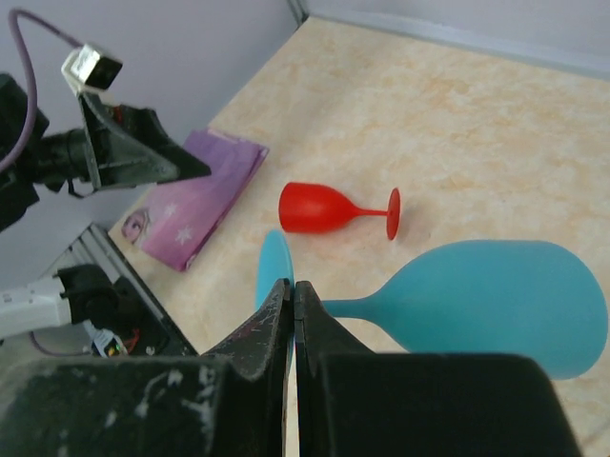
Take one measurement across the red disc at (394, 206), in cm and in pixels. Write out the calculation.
Physical size ≈ 7.2 cm
Edges: (391, 239), (396, 188)
Apparent size = √((396 − 391)² + (239 − 188)²) = 51 px
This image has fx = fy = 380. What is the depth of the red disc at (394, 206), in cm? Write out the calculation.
Depth = focal length × physical size / apparent size = 380 × 7.2 / 51 = 53.6 cm
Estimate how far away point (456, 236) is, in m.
0.52
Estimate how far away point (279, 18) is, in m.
0.93
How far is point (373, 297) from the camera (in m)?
0.19
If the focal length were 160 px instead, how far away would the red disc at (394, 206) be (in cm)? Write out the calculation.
Depth = focal length × physical size / apparent size = 160 × 7.2 / 51 = 22.6 cm
